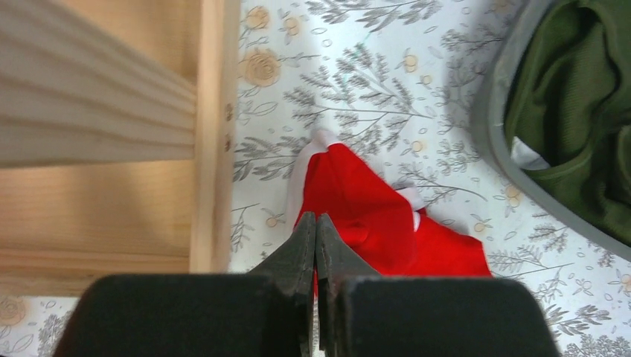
From where this photo was taken, how far away is the point at [563, 261]?
(A) 19.1 inches (B) 11.2 inches (C) 55.2 inches (D) 32.4 inches
(B) 11.2 inches

Camera-wise, the point at [504, 47] or the point at [584, 173], which is closer?
(A) the point at [584, 173] (B) the point at [504, 47]
(B) the point at [504, 47]

Range to the point at [162, 163]?
(A) 9.9 inches (B) 16.0 inches (C) 25.9 inches
(A) 9.9 inches

Now find how far the point at [563, 261] is from the point at [162, 163].
(A) 44.7 inches (B) 13.9 inches (C) 20.5 inches (D) 30.3 inches
(B) 13.9 inches

At what distance from the camera does the point at [559, 113] appear?
(A) 6.0 inches (B) 9.8 inches (C) 3.7 inches (D) 2.3 inches
(B) 9.8 inches

Estimate the distance between the camera and the point at [134, 241].
(A) 5.7 inches (B) 3.2 inches (C) 17.7 inches (D) 10.0 inches
(D) 10.0 inches

